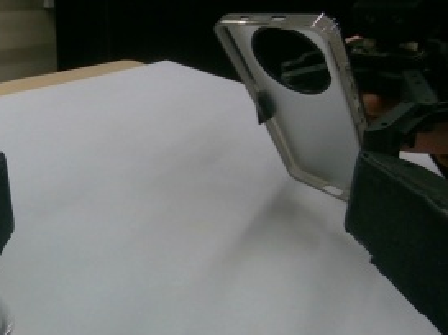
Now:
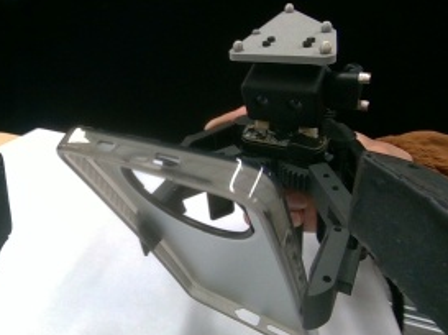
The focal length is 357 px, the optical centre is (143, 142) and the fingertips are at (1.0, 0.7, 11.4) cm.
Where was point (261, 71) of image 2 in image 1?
out of view
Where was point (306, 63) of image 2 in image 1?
out of view
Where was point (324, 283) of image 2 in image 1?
[381, 125]
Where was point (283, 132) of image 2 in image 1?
[385, 46]
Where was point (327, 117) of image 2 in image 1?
[432, 38]
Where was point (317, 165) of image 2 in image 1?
[410, 70]
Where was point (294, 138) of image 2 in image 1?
[394, 51]
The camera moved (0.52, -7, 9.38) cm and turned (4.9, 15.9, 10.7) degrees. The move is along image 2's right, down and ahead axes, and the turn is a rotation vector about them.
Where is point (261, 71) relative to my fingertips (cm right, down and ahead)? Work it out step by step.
Match in image 1: out of view, so can't triangulate
Depth by eye ~ 20.4 cm
Right of the camera = (x - centre x) * depth / focal length = (261 - 143) * 20.4 / 357 = 6.7 cm
Down from the camera = (y - centre y) * depth / focal length = (71 - 142) * 20.4 / 357 = -4.1 cm
Offset = (right, down, depth) - fingertips = (6.7, -4.1, 20.4) - (1.0, 0.7, 11.4) = (5.7, -4.8, 9.0) cm
Would closing now pinch that exact spot? no
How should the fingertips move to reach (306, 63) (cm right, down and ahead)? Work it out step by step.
Match in image 1: out of view, so can't triangulate
Depth by eye ~ 18.0 cm
Right of the camera = (x - centre x) * depth / focal length = (306 - 143) * 18.0 / 357 = 8.2 cm
Down from the camera = (y - centre y) * depth / focal length = (63 - 142) * 18.0 / 357 = -4.0 cm
Offset = (right, down, depth) - fingertips = (8.2, -4.0, 18.0) - (1.0, 0.7, 11.4) = (7.2, -4.7, 6.6) cm
Would closing now pinch that exact spot? no
